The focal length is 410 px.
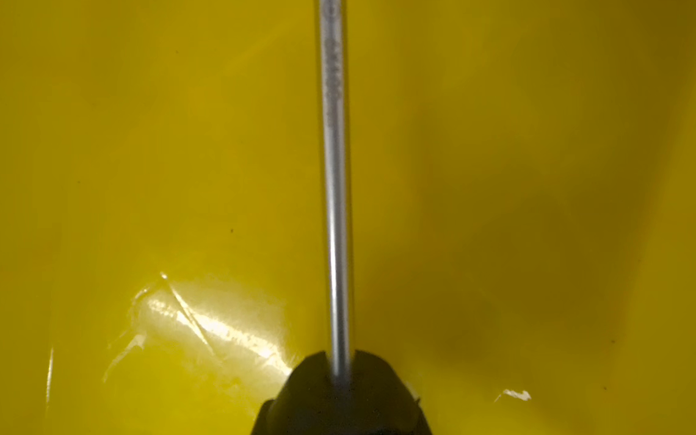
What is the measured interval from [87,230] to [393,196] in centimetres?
8.2

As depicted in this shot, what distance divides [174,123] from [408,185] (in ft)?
0.202

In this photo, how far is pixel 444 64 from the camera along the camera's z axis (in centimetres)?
9.7

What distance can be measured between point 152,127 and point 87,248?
0.119 feet

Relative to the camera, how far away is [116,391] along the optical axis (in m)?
0.125

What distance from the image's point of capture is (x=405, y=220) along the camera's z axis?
4.23 inches

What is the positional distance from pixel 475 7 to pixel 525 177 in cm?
4.1

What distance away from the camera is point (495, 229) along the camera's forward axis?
105 millimetres

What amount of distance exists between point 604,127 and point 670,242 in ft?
0.098

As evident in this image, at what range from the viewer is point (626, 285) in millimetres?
104

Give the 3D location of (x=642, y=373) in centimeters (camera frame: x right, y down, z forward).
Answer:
(7.4, 3.6, 10.2)

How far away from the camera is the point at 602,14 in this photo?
0.299ft

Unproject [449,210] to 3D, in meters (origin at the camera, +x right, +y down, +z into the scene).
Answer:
(0.026, -0.002, 0.105)

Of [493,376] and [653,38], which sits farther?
[493,376]

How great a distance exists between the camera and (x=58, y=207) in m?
0.109

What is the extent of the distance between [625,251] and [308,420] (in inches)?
3.39

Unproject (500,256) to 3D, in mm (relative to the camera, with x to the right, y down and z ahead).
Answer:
(40, 9, 106)

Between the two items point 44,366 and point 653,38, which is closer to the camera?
point 653,38

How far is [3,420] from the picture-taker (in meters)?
0.114

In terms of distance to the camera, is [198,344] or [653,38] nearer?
[653,38]

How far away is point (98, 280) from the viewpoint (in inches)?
4.63
